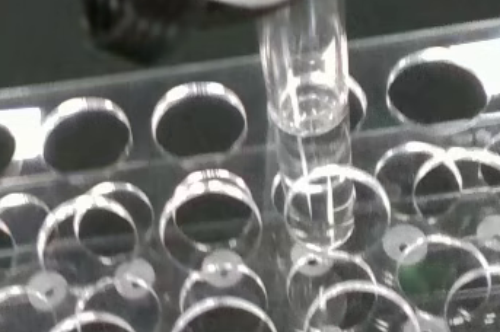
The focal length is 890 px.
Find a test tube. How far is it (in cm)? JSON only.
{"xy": [302, 38], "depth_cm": 16.5}
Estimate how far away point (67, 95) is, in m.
0.195
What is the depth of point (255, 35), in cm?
28.1
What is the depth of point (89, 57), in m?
0.289
